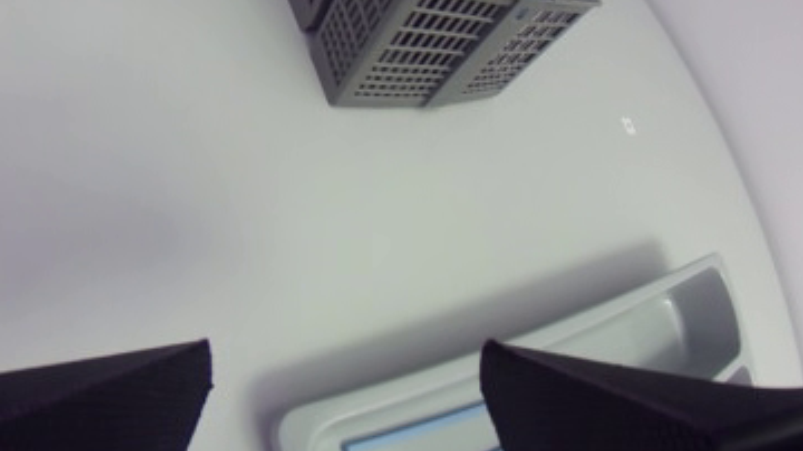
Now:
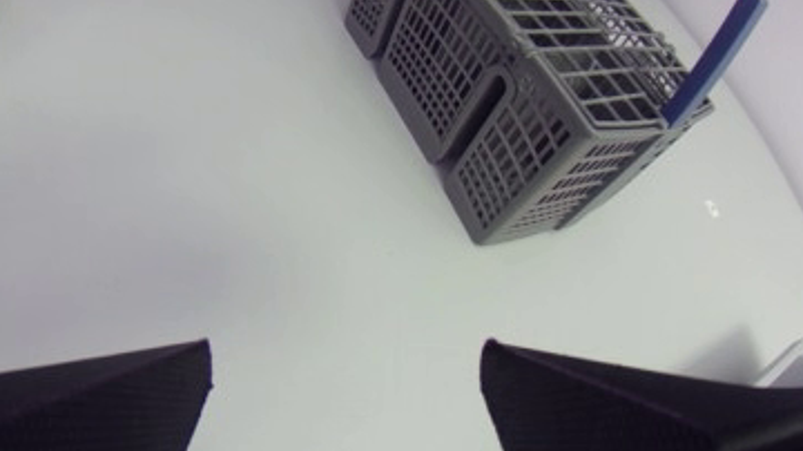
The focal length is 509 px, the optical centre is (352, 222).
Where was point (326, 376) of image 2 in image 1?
[210, 217]
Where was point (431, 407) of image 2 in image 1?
[312, 257]
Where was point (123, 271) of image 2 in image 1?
[32, 117]
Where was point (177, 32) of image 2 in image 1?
out of view
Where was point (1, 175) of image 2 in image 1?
out of view
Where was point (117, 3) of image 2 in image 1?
out of view
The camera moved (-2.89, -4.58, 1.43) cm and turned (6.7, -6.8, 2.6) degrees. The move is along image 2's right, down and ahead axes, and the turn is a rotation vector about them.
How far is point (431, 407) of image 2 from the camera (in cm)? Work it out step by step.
Same point in image 1: (312, 257)
Lens distortion: too large to triangulate
Depth ≈ 24.7 cm
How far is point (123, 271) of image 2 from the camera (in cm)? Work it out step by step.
Same point in image 1: (32, 117)
Lens distortion: too large to triangulate
Depth ≈ 24.1 cm
